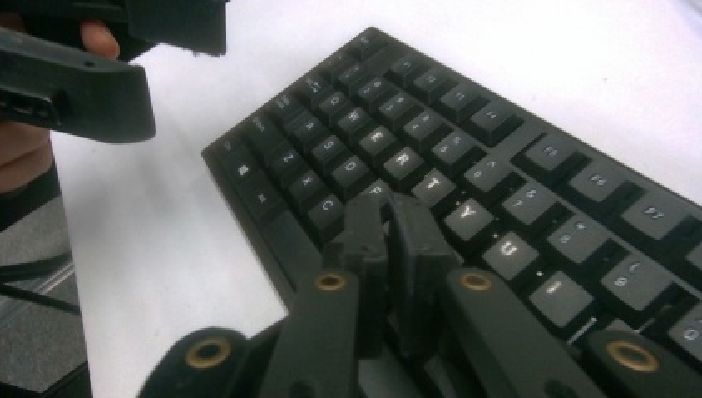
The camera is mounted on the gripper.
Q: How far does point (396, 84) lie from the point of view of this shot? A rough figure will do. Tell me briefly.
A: The camera is 19 centimetres from point (396, 84).
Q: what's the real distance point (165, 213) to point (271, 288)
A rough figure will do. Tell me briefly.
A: Around 9 centimetres, point to point.
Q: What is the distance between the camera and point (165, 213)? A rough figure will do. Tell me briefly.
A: It's roughly 21 centimetres from the lens.
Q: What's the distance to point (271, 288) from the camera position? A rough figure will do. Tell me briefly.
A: 16 centimetres from the camera.
